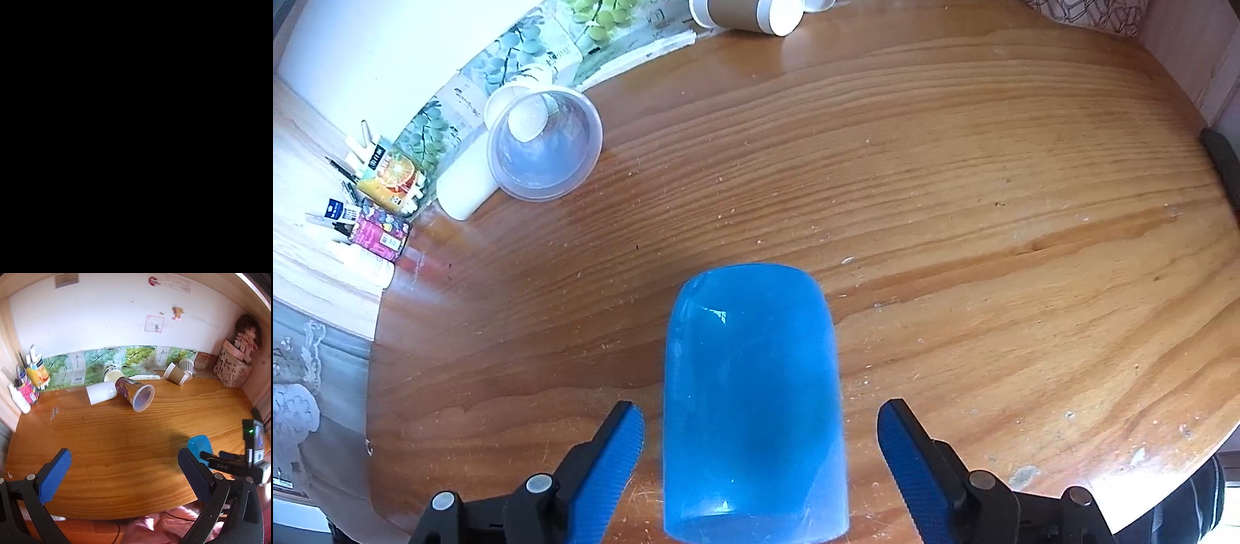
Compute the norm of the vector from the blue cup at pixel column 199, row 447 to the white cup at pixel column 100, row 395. 321mm.
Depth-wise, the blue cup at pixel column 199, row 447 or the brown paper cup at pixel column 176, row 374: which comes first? The blue cup.
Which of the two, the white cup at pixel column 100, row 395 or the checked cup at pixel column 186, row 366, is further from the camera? The checked cup.
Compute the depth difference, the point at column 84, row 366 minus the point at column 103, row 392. 114mm.
